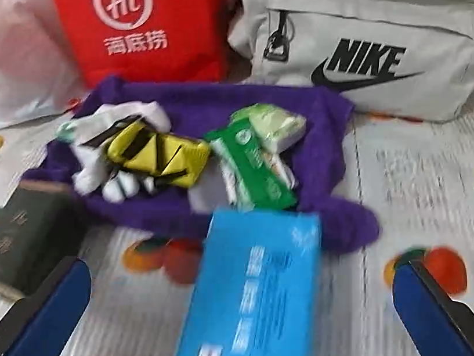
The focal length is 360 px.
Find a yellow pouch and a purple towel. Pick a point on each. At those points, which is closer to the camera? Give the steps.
Yellow pouch: pixel (175, 160), depth: about 36.2 cm
Purple towel: pixel (198, 108), depth: about 47.4 cm
Depths: 36.2 < 47.4
Closer: yellow pouch
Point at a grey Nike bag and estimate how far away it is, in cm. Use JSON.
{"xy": [404, 47], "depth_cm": 37.8}
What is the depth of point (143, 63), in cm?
49.0
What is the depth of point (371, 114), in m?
0.445
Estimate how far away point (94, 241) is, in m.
0.344
